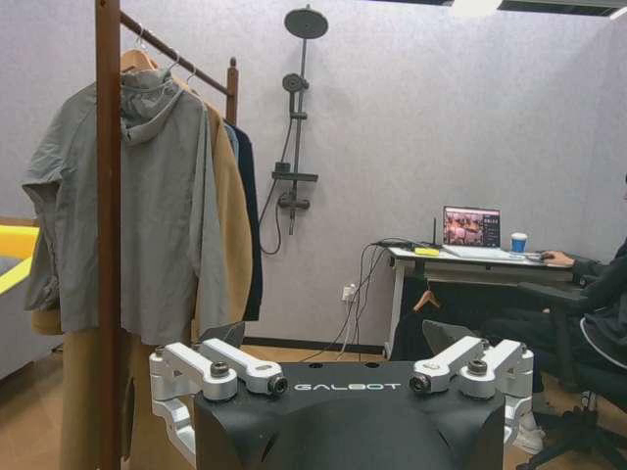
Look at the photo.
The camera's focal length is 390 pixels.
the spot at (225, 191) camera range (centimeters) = 100
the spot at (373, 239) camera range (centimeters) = 247
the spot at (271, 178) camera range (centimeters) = 243
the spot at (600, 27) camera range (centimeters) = 230
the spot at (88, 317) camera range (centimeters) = 102
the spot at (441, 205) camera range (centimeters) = 244
